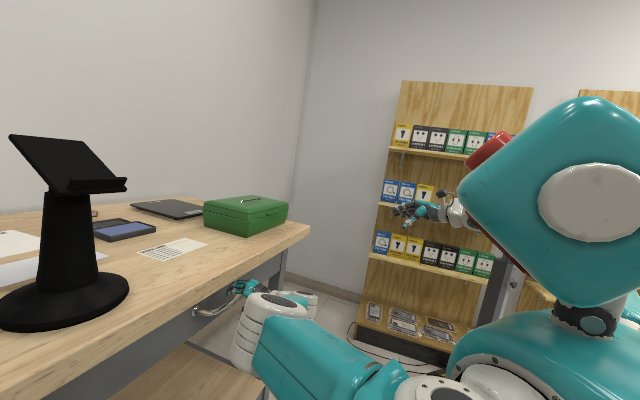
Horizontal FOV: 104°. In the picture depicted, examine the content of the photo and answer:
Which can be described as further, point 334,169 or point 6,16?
point 334,169

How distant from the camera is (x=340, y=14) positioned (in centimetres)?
190.3

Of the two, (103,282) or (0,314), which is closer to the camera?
(0,314)

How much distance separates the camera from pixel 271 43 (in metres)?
1.537

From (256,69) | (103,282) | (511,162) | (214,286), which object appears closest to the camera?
(511,162)

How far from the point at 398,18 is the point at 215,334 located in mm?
2439

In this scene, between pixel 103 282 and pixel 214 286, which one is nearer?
pixel 103 282

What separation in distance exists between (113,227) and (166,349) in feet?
1.089

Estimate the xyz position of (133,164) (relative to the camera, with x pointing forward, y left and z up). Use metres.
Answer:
(0.906, 0.678, 0.129)

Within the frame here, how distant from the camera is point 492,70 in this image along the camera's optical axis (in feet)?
5.316

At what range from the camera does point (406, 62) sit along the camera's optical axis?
5.854 feet

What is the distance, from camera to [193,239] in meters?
0.643

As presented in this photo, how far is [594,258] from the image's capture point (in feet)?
0.508

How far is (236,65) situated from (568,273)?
4.861ft

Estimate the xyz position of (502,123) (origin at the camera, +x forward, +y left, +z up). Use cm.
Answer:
(158.3, -115.9, 48.6)

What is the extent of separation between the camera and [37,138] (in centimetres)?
31.5

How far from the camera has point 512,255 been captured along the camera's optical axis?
0.186 meters

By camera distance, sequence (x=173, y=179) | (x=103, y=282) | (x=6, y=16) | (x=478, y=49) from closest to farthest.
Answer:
(x=103, y=282) → (x=6, y=16) → (x=173, y=179) → (x=478, y=49)

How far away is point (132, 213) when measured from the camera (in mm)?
779

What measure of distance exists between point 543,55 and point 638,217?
6.690ft

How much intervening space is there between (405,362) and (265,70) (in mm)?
1980

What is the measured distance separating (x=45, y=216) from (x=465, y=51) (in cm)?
213.5

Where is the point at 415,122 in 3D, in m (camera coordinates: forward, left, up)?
(1.722, -0.660, 0.536)
